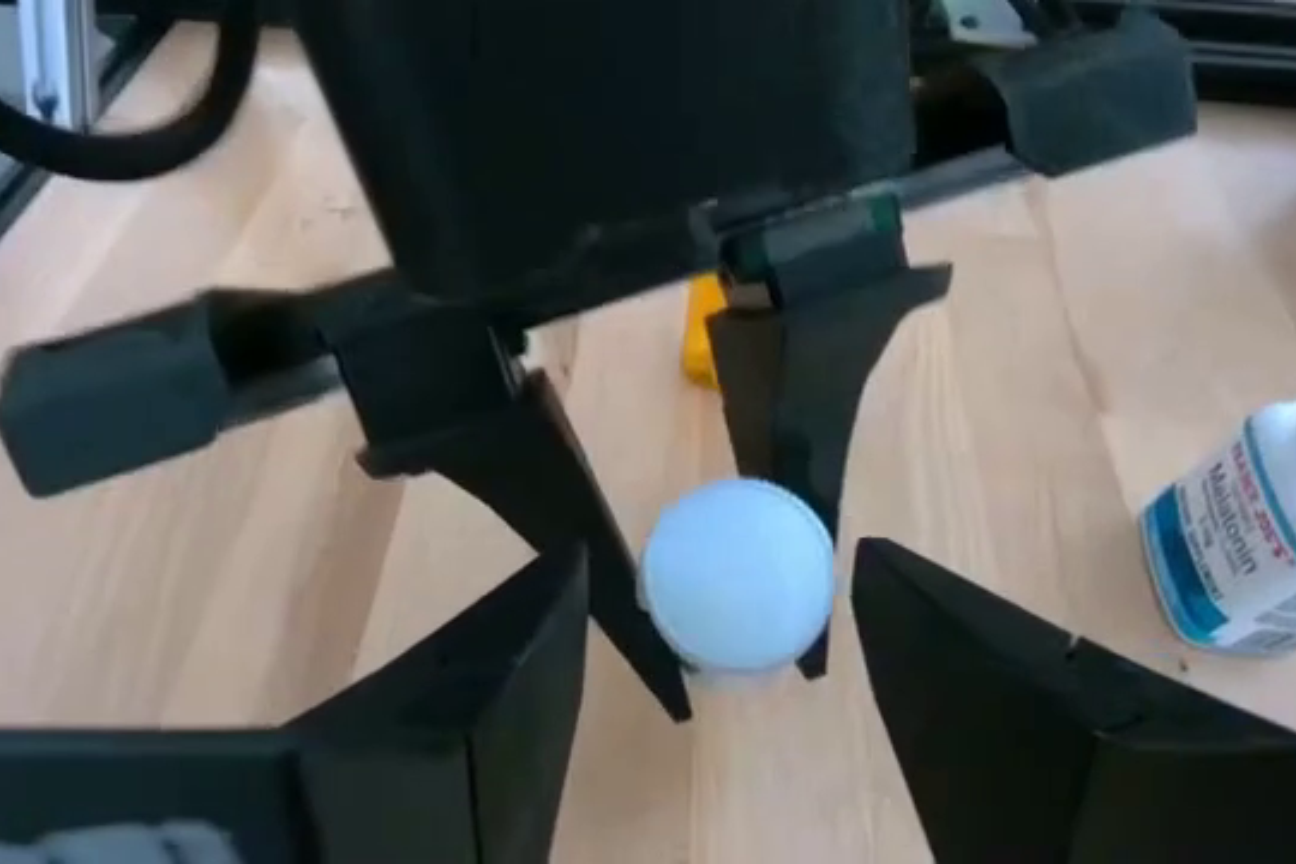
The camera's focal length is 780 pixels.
Input: Does the width of the white cap at (740, 584) fall short of 5 centimeters? Reply YES or NO.
Output: YES
Input: Given that the white cap at (740, 584) won't move, must the small white-capped bottle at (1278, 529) go left or right to reach it?
Output: Left
Input: Which way, closer to the camera or farther from it, must the white cap at (740, 584) be carried to arrive at the small white-capped bottle?
Output: Farther
